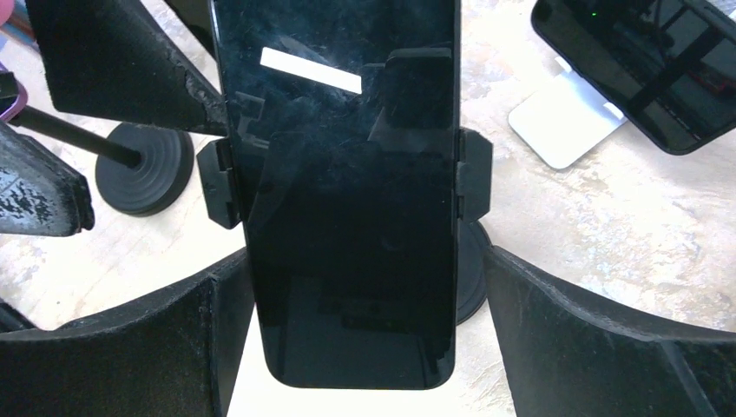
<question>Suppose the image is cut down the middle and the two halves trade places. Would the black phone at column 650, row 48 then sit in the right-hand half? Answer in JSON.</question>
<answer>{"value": "no"}</answer>
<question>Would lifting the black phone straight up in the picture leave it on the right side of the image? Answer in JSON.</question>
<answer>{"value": "yes"}</answer>
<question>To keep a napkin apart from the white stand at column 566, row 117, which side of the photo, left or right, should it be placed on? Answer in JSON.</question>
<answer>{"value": "left"}</answer>
